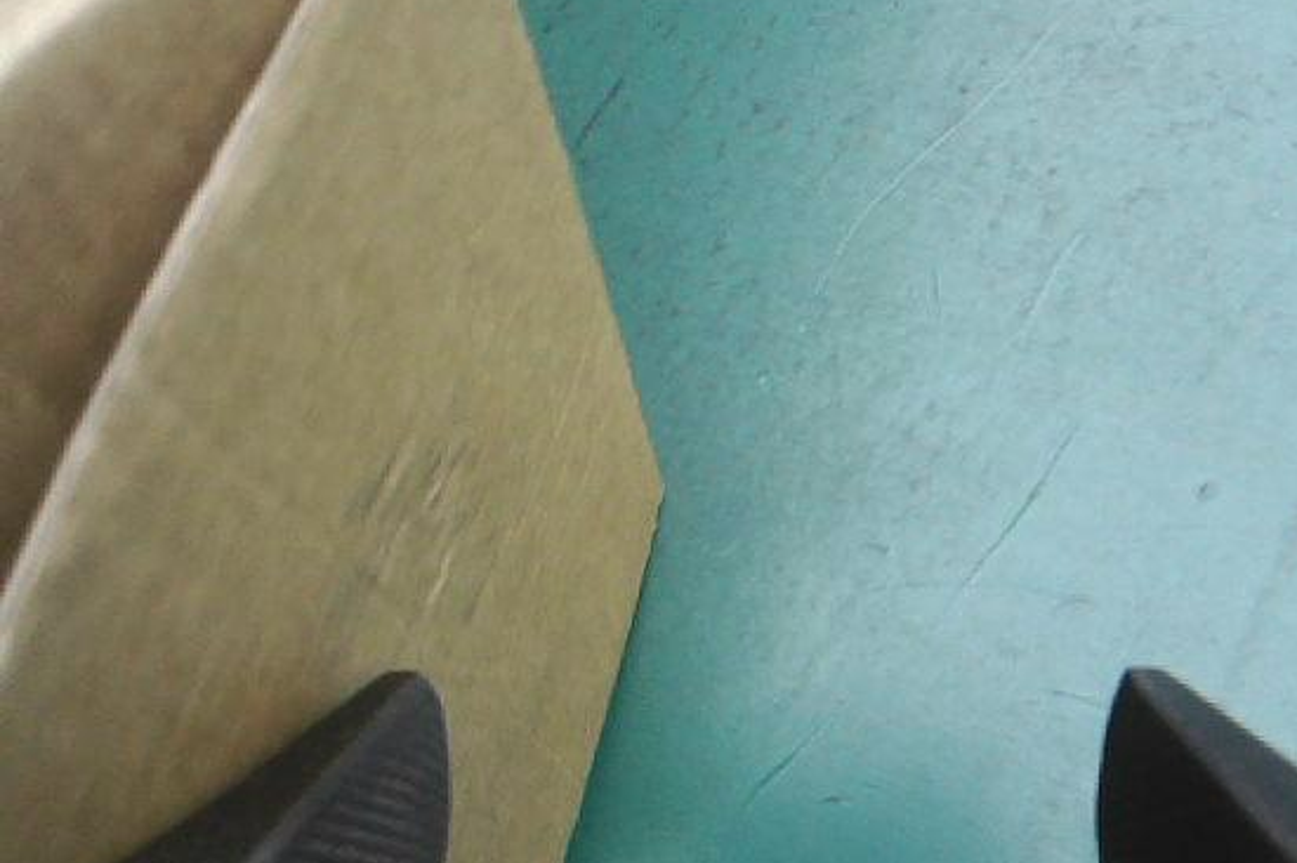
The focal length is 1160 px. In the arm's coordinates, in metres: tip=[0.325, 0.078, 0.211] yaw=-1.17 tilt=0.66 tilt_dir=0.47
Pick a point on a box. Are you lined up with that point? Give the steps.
Box: pixel (321, 406)
Going straight down, the gripper lands at: (782, 776)
Error right in the picture ≈ -0.039 m
Error up in the picture ≈ 0.028 m
Picture right, in the arm's axes = (cos(yaw), sin(yaw)) = (cos(-1.17), sin(-1.17)) = (0.390, -0.921)
Picture up, in the arm's axes = (-sin(yaw), cos(yaw)) = (0.921, 0.390)
Move = error right × picture right + error up × picture up = -0.039 × (0.390, -0.921) + 0.028 × (0.921, 0.390) = (0.011, 0.047) m
Goal = tip + move = (0.325, 0.078) + (0.011, 0.047) = (0.336, 0.125) m
Distance to move = √(0.011² + 0.047²) = 0.048 m
Lined up (within 0.02 m)? 0.048 ≥ 0.02, so no
